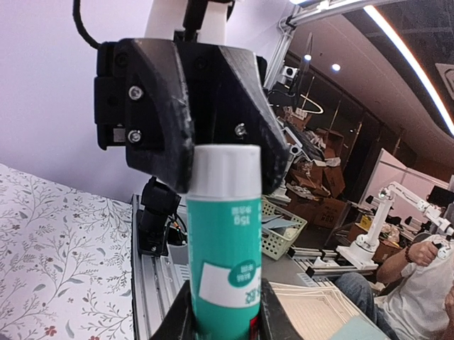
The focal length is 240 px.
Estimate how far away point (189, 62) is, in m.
0.105
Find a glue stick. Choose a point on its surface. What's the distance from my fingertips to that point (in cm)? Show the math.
Where the fingertips would meet: at (225, 288), depth ~ 9.4 cm
Glue stick: at (224, 195), depth ~ 6.1 cm
Forward = object depth - fingertip depth = 6.1 - 9.4 = -3.3 cm
Right of the fingertips ~ 0.0 cm
Down from the fingertips ~ -4.5 cm
Distance = sqrt(forward**2 + right**2 + down**2) = sqrt((-3.3)**2 + 0.0**2 + (-4.5)**2) = 5.6 cm
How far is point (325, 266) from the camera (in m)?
0.717
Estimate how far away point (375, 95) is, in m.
3.663
